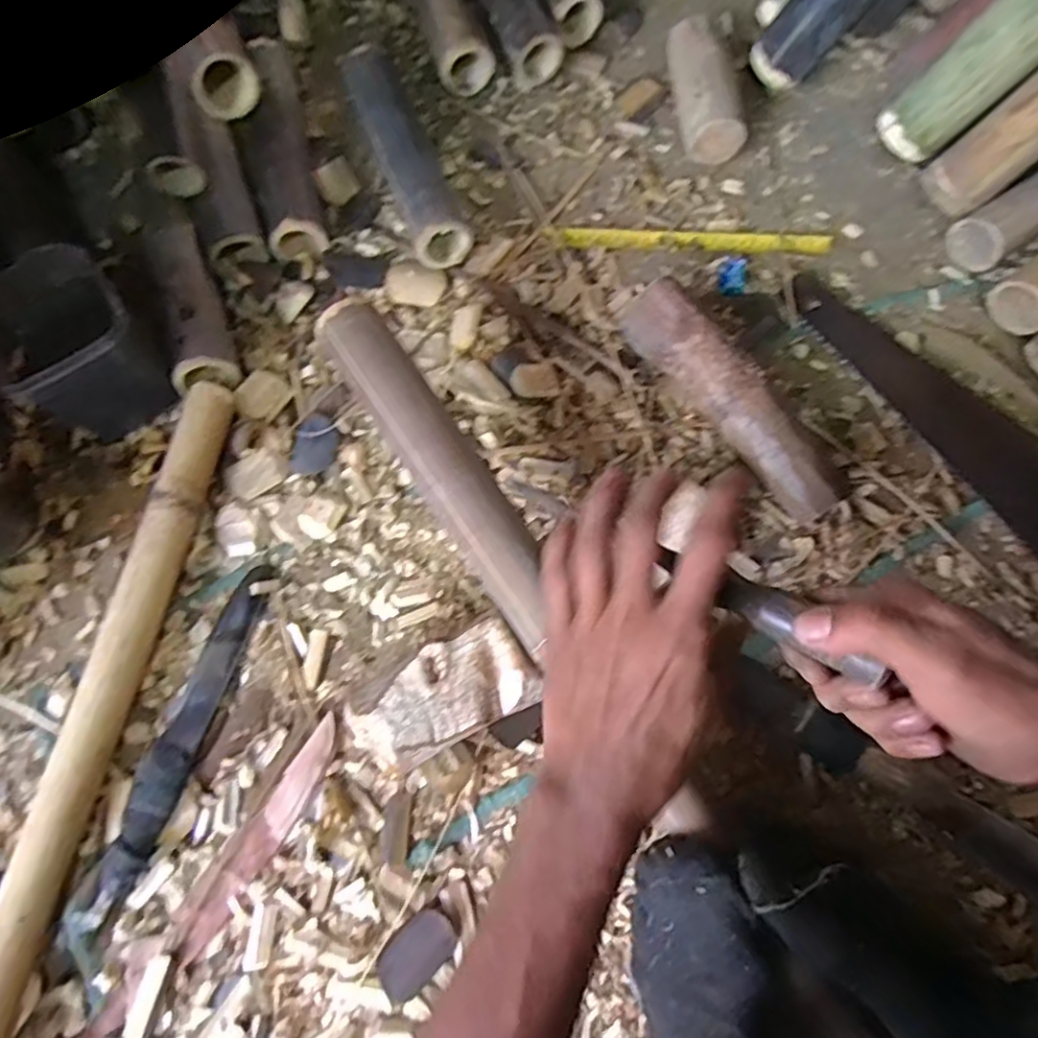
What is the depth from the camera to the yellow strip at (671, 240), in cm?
68.2
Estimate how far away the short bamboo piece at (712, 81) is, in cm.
70.3
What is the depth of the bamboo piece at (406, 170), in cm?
68.6
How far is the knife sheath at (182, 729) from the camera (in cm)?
52.8
